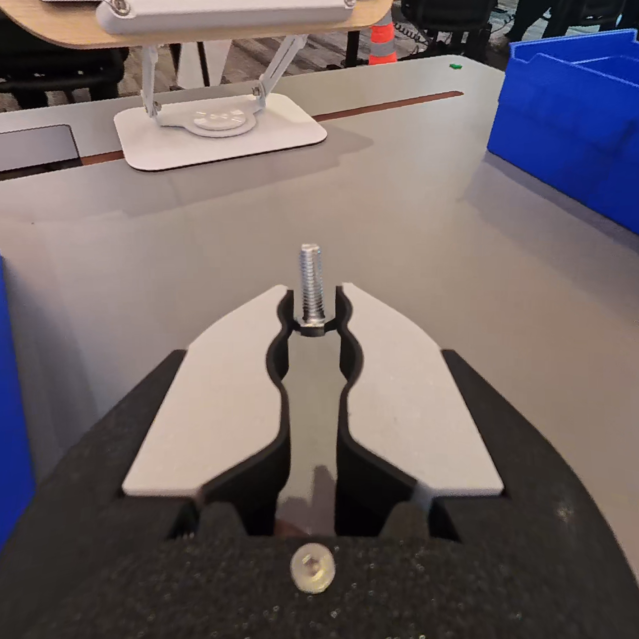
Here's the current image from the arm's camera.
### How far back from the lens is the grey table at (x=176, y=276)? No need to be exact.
That's 27 cm.

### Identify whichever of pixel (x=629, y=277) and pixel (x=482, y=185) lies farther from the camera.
Pixel (x=482, y=185).

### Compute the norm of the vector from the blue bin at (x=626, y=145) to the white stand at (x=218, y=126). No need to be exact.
About 40 cm, straight-line.

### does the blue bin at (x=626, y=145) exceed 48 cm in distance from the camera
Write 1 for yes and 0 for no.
0

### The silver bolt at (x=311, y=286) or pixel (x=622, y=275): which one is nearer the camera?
The silver bolt at (x=311, y=286) is in front.

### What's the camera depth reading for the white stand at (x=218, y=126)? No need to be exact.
Somewhere near 42 cm.

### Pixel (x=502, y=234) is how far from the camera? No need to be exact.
32 cm, roughly.

